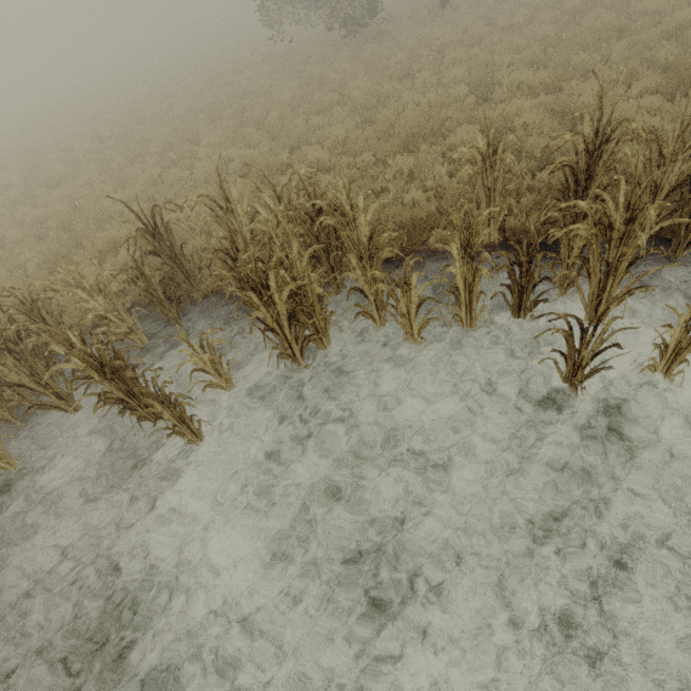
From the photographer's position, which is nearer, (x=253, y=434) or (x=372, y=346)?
(x=253, y=434)

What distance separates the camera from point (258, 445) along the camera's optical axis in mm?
4634

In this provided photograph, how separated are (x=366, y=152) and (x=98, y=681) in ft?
31.4

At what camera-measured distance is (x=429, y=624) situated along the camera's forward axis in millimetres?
3192

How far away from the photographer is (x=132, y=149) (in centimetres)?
1404

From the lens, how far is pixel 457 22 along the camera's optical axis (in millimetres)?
15315

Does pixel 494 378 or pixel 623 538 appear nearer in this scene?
pixel 623 538

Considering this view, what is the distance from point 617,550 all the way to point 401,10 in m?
24.7

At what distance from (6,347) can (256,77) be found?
1854 cm

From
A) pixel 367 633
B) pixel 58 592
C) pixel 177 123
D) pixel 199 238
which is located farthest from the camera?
pixel 177 123

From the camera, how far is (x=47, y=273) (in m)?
8.11

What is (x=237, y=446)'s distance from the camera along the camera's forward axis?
4.68 m

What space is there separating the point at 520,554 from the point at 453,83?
11.3 meters

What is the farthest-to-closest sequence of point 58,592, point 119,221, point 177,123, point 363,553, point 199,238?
point 177,123 > point 119,221 > point 199,238 > point 58,592 > point 363,553

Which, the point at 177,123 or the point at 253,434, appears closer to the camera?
the point at 253,434

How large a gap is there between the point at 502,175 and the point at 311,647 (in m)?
5.49

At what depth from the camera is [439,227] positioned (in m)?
6.46

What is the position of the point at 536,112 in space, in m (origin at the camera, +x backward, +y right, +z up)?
(-7.71, 3.81, 4.67)

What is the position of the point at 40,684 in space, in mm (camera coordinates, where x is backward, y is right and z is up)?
(-3472, -2690, -2982)

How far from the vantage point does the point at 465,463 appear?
12.9 ft

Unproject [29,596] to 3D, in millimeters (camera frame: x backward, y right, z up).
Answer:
(-4022, -3251, -2582)

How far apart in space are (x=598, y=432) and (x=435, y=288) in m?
2.68

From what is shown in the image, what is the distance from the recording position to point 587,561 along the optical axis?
10.6 feet
